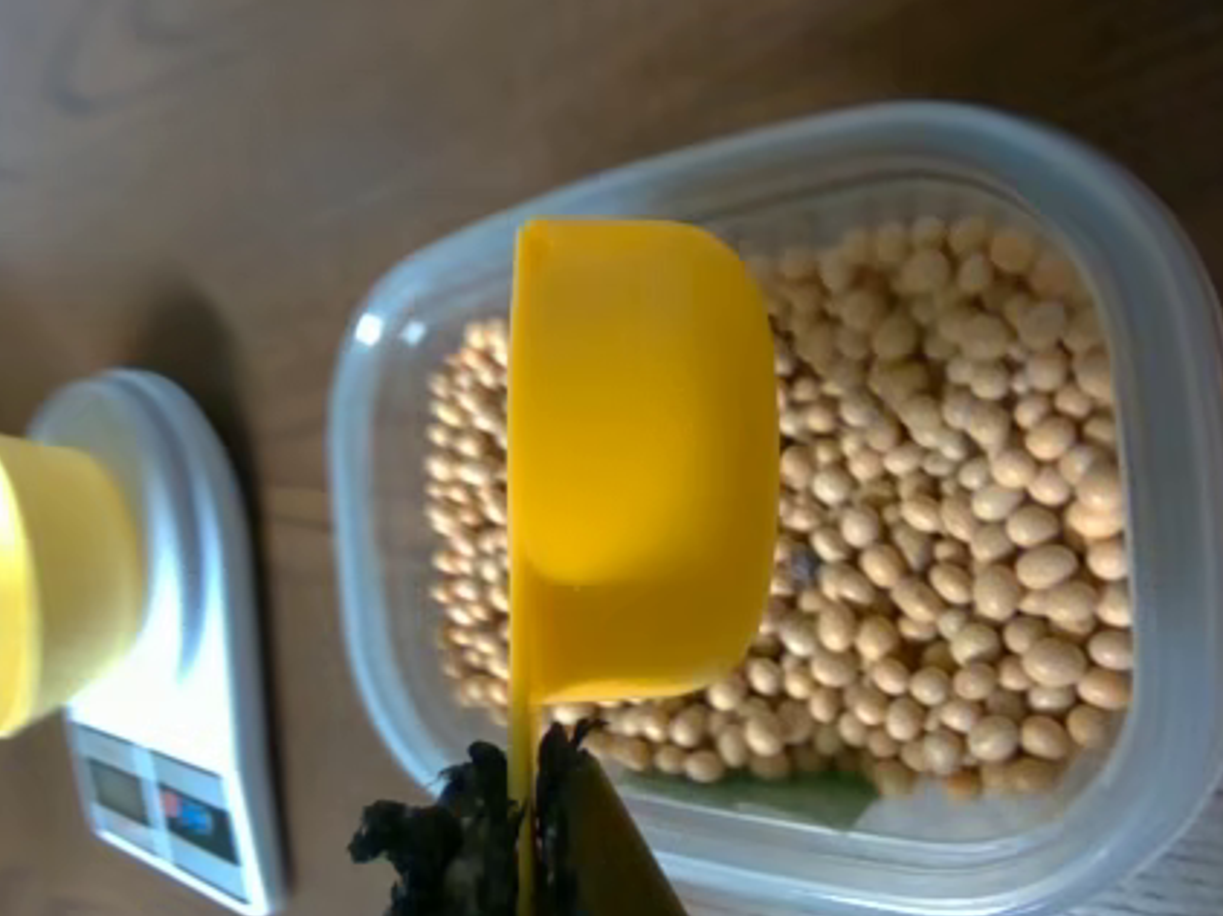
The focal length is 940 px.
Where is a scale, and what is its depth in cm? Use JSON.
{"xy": [169, 723], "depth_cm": 38.5}
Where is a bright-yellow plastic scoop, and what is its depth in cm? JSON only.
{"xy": [639, 360], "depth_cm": 10.7}
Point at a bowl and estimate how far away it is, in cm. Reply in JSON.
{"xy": [992, 862], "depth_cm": 13.2}
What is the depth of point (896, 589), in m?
0.15
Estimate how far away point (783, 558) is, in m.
0.16
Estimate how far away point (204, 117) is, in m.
0.37
